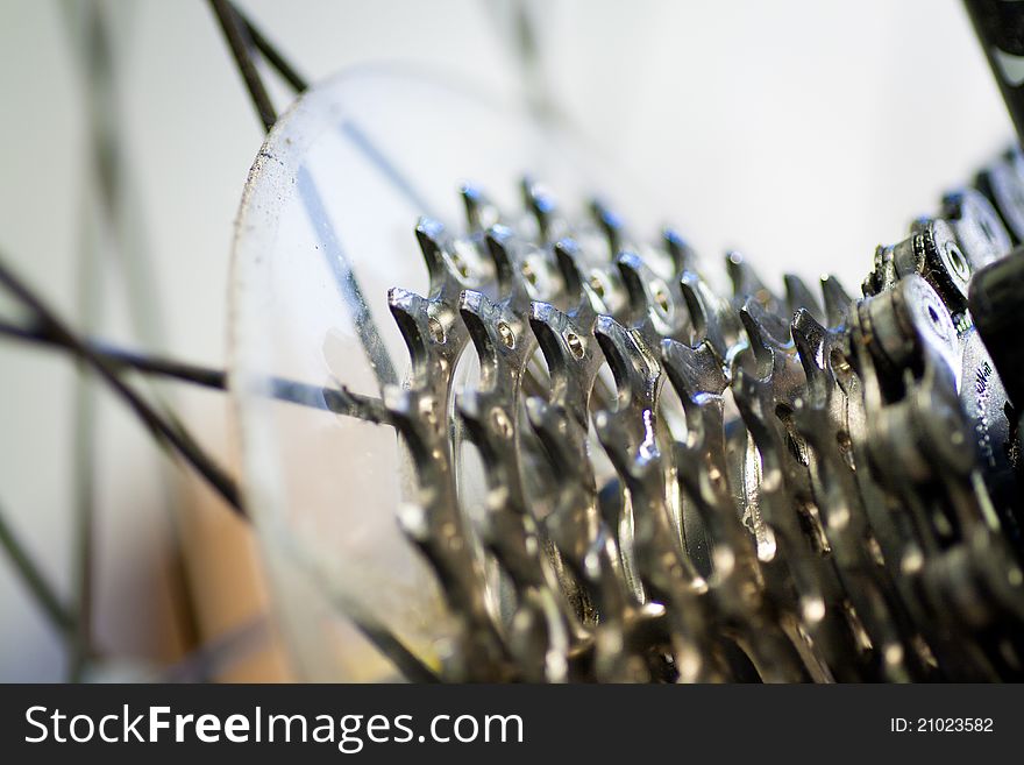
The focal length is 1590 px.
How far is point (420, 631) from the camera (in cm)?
19.6
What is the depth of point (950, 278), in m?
0.217
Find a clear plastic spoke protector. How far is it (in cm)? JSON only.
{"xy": [352, 334], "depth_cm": 21.6}
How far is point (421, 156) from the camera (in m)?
0.265
